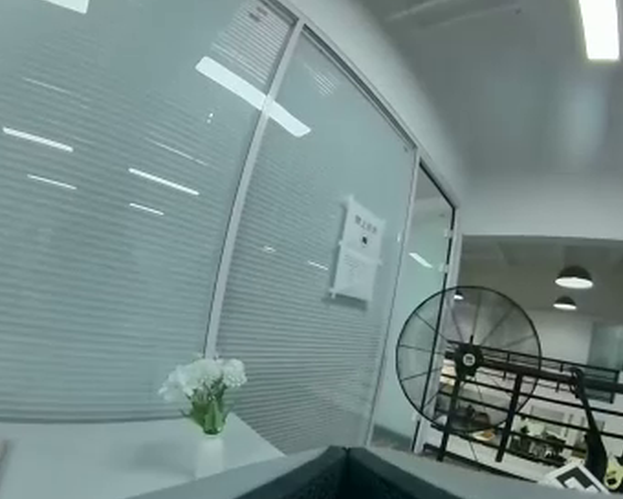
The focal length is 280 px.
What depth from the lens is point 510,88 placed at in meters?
1.836

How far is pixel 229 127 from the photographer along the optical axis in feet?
3.090

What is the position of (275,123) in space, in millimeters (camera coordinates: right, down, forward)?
(-141, -486, 1075)

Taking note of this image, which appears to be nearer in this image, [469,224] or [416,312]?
[416,312]

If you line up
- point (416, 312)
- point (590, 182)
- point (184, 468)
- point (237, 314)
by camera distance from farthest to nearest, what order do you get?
point (590, 182) > point (416, 312) > point (237, 314) > point (184, 468)

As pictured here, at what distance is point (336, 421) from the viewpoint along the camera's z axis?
1259 mm

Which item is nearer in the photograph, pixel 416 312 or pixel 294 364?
pixel 294 364

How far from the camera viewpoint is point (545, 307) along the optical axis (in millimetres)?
4993

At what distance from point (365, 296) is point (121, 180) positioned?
117.0 cm

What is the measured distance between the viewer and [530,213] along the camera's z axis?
2141 mm

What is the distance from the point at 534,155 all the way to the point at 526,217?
2.199 feet

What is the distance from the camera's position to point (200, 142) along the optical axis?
2.864 ft

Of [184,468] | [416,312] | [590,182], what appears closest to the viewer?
[184,468]

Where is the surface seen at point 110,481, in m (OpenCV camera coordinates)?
(-0.434, 0.435, 0.379)

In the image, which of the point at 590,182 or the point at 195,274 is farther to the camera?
the point at 590,182

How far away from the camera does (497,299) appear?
4.060 feet

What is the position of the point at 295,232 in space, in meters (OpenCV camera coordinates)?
(-0.063, -0.071, 1.135)

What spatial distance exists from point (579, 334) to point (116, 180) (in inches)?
301.08

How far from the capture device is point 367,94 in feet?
4.868

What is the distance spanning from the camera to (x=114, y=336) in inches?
26.35

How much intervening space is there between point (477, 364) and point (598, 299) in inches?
244.88

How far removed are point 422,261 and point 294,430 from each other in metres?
1.533

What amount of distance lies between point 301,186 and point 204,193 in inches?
16.28
